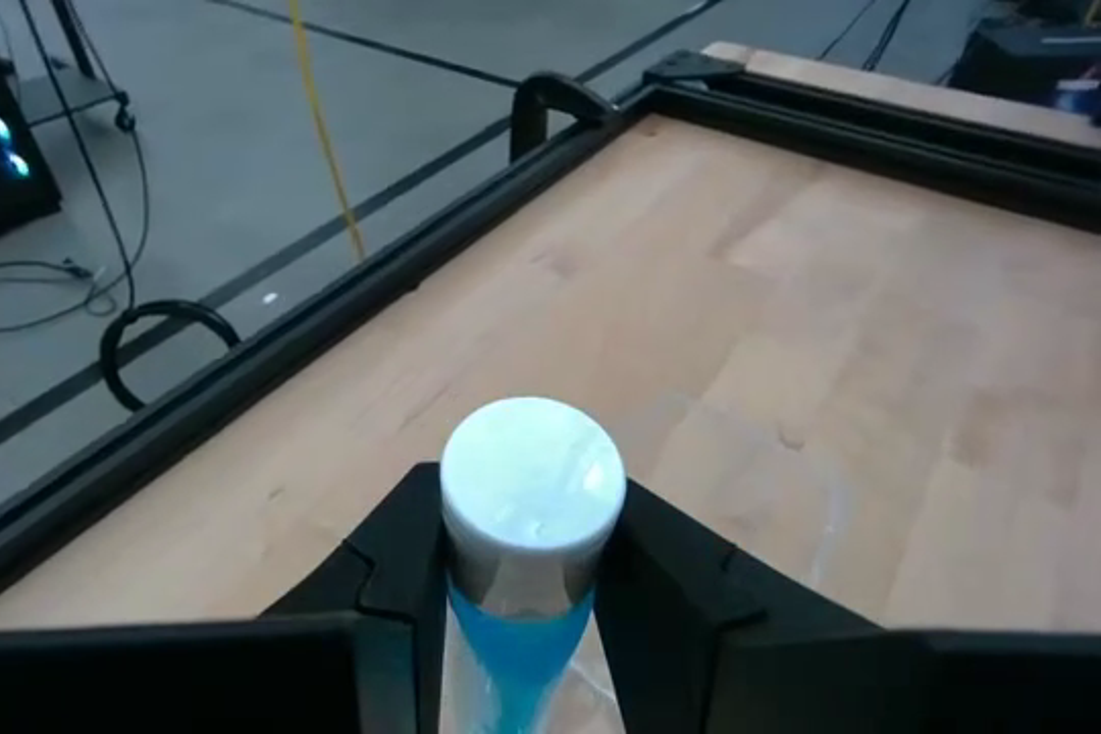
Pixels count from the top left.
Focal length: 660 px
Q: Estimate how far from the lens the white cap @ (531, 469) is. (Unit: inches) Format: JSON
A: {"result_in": 3.2}
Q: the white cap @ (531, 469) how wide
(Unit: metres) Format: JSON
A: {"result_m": 0.022}
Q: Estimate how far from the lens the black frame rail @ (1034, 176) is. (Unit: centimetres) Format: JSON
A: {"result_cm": 39.6}
